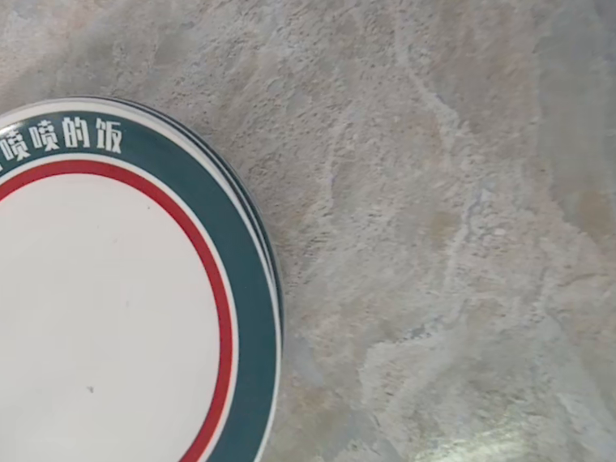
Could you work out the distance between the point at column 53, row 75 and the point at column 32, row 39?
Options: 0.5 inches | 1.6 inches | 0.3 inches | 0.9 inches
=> 0.9 inches
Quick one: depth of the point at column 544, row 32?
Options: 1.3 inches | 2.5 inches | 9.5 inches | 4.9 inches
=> 9.5 inches
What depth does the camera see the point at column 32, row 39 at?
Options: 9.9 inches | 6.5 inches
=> 9.9 inches
